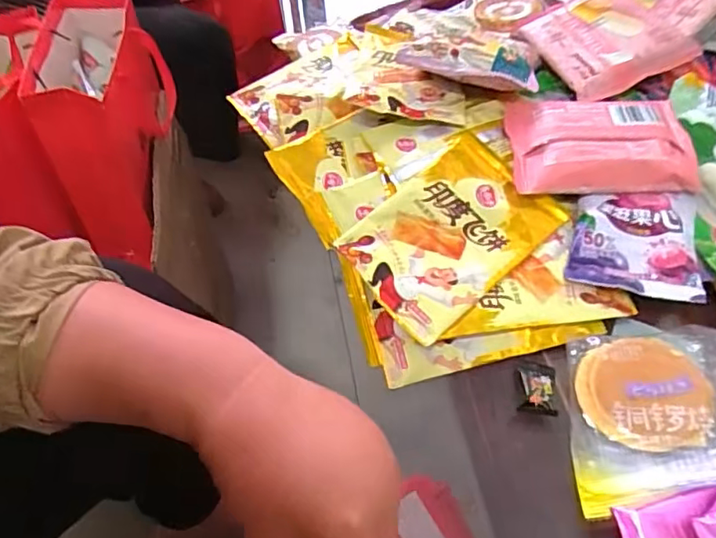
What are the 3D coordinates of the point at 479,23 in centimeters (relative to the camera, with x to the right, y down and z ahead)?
(12.2, -24.5, 56.8)

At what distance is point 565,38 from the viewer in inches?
20.50

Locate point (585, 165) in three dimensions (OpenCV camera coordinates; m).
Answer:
(0.169, -0.077, 0.421)

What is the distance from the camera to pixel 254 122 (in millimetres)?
518

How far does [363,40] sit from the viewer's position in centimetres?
54.8

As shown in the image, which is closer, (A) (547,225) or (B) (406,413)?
(A) (547,225)

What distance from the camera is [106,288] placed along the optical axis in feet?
1.089

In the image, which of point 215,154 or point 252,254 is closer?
point 215,154

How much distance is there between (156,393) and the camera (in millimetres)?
288

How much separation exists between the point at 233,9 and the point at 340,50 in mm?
521

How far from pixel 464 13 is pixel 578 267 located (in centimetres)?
33.5

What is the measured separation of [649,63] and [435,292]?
28.5 centimetres

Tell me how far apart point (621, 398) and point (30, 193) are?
21.52 inches

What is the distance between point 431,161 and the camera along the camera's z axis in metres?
0.450

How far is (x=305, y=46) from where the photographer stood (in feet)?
1.914

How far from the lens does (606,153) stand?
0.422 meters

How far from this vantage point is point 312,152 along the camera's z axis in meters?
0.480

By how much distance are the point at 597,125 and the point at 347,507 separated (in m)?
0.340

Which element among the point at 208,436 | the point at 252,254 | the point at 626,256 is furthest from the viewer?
the point at 252,254

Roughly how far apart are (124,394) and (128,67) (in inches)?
14.68

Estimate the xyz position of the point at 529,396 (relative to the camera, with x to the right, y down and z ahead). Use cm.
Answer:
(11.0, 8.2, 36.4)

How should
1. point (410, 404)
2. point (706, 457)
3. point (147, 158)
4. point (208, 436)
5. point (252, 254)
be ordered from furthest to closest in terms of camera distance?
point (252, 254) → point (410, 404) → point (147, 158) → point (706, 457) → point (208, 436)

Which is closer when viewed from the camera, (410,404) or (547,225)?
(547,225)
